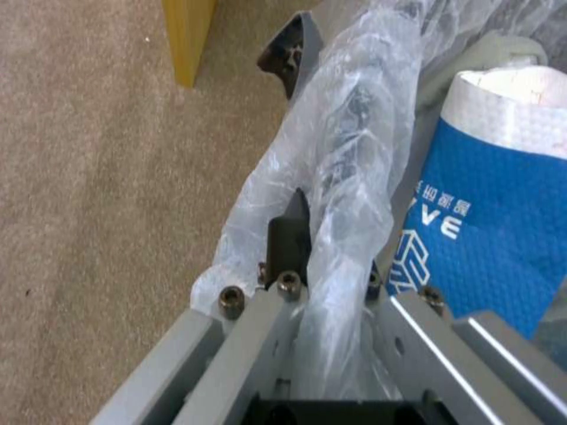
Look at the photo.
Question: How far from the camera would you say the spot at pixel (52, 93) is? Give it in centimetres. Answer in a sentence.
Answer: The camera's distance to the spot at pixel (52, 93) comes out to 39 cm.

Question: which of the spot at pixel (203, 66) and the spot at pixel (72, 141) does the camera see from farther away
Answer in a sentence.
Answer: Of the spot at pixel (203, 66) and the spot at pixel (72, 141), the one sitting further away is the spot at pixel (203, 66).

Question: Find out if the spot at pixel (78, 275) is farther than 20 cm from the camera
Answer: yes

